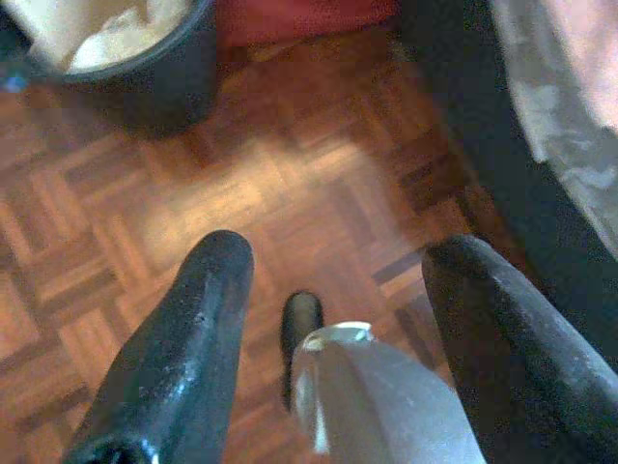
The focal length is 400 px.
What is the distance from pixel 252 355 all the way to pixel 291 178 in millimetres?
306

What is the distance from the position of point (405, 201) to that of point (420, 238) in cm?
7.0

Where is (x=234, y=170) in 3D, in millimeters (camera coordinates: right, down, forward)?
(-130, -106, 673)

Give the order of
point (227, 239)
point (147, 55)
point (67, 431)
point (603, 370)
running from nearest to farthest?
point (603, 370), point (227, 239), point (147, 55), point (67, 431)

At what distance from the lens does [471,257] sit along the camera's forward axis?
85 mm

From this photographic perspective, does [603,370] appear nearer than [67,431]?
Yes

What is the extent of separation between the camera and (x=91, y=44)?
0.507 meters

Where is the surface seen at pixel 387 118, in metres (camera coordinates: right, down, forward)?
(0.141, -0.204, 0.695)

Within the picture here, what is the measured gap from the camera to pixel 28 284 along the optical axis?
2.116ft

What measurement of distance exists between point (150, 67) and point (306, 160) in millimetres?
327

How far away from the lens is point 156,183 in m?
0.664

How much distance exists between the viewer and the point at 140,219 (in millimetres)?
658

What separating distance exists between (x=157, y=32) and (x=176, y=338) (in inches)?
22.56

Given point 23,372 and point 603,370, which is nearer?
point 603,370

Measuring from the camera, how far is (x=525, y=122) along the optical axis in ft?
1.541

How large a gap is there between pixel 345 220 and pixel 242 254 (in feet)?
1.944

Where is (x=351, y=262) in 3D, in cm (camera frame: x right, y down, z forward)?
(7.2, 5.3, 67.6)

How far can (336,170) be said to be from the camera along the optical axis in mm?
684

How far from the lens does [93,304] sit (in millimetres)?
645

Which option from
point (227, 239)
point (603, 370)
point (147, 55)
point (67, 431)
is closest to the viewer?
point (603, 370)

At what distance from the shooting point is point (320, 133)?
2.256ft

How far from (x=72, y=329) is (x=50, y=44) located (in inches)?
16.90
